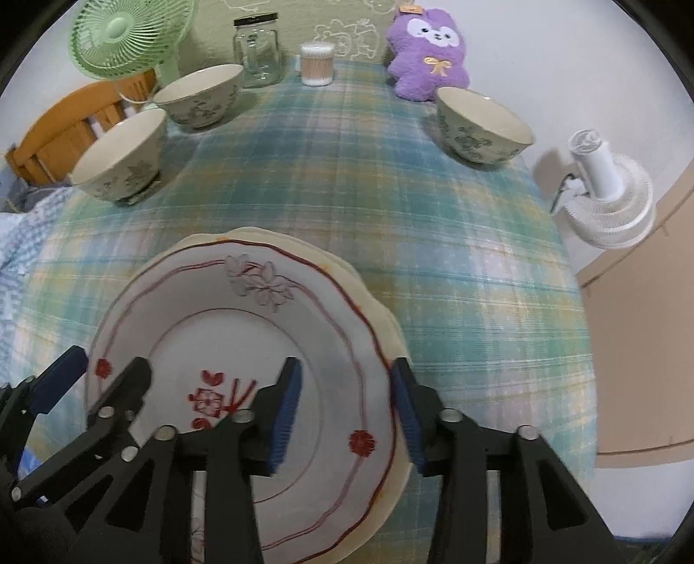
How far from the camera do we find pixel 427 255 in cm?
20.5

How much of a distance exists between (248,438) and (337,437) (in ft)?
0.188

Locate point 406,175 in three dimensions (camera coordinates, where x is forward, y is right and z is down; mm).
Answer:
(244, 61, -121)

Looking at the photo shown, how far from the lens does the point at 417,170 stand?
0.249 m

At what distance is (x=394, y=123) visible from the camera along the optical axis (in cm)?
28.9

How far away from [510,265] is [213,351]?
24.5 centimetres

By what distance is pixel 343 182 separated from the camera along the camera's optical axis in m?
0.232

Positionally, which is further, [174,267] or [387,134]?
[387,134]

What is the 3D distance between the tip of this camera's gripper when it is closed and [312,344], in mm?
22

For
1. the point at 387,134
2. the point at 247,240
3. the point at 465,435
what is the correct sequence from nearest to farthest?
the point at 465,435 < the point at 247,240 < the point at 387,134

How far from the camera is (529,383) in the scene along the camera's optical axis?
0.547 feet

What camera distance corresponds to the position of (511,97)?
383mm

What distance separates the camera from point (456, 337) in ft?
0.588

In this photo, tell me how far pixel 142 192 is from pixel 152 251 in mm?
91

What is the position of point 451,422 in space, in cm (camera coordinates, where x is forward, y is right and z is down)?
(7.1, 3.3, 3.9)

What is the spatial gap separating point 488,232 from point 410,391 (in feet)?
0.650

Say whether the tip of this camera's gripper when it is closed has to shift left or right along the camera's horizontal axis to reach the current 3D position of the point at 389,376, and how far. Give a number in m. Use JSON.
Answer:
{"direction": "right", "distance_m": 0.018}

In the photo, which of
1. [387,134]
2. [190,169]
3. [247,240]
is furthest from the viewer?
[387,134]

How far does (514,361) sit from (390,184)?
0.191 m

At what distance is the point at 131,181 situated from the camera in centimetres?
17.5

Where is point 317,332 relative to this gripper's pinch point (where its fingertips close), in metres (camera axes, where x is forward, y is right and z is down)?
(0.001, -0.015, -0.019)

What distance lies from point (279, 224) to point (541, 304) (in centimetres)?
24.3

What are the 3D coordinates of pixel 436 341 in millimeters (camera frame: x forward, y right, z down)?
(177, 63, 31)

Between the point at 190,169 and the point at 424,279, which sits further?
the point at 190,169

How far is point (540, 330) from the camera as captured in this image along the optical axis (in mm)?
185

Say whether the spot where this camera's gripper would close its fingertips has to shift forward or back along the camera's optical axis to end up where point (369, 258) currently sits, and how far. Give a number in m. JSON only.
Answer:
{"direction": "forward", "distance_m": 0.070}

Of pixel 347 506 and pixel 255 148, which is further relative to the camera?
pixel 255 148
